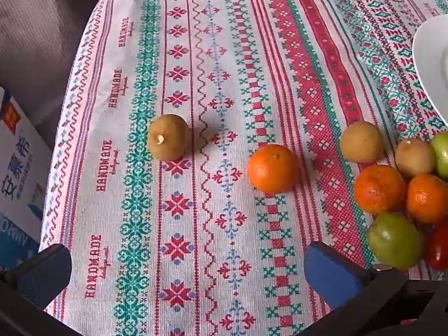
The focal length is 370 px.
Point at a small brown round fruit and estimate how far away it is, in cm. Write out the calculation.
Pixel: (168, 137)
Edges: (168, 114), (168, 161)
Size in pixels = 161 - 114 = 47 px
Physical size: about 3.0 cm
Distance from the camera = focal length * physical size / size in pixels = 370 * 3.0 / 47 = 23.6 cm
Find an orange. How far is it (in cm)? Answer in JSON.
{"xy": [380, 188], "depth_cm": 18.6}
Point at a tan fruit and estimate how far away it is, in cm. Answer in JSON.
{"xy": [415, 157], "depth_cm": 19.7}
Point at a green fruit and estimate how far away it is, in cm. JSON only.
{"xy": [394, 239], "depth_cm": 17.2}
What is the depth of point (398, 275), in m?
0.088
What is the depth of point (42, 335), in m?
0.065
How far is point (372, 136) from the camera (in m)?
0.207
